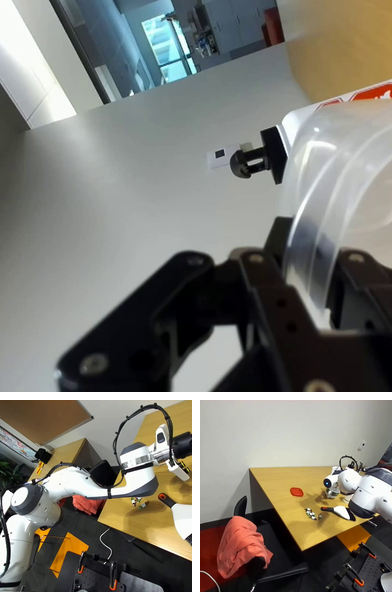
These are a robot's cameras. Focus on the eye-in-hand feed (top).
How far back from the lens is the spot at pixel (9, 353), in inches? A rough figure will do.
26 in
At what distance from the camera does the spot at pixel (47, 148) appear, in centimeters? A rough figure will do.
136 cm
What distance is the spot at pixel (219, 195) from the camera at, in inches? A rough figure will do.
33 in
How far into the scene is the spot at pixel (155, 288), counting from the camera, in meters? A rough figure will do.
0.11 m
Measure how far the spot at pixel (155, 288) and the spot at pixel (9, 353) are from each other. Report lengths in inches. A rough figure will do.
26 in
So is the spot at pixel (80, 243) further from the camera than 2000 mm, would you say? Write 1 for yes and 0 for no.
0
